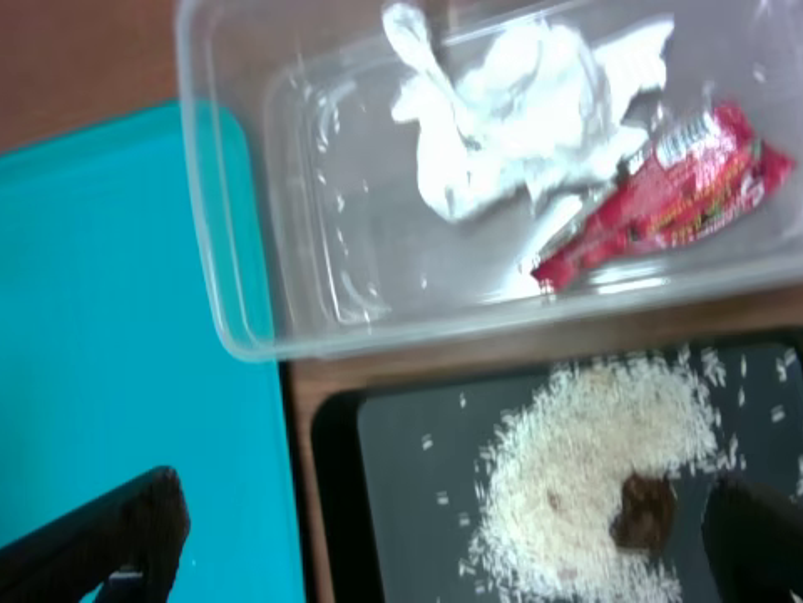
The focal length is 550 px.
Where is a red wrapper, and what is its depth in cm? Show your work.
Location: (705, 175)
Edges: (542, 282), (757, 139)
Size in the image = √((757 − 542)² + (282 − 139)²) = 258 px
True size ≈ 12.5 cm
Depth = focal length × true size / size in the image = 550 × 12.5 / 258 = 26.6 cm
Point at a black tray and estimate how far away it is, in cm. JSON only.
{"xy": [382, 417], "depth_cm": 33.3}
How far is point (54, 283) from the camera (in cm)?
41.2
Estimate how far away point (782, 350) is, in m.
0.27
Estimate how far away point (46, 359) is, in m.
0.41
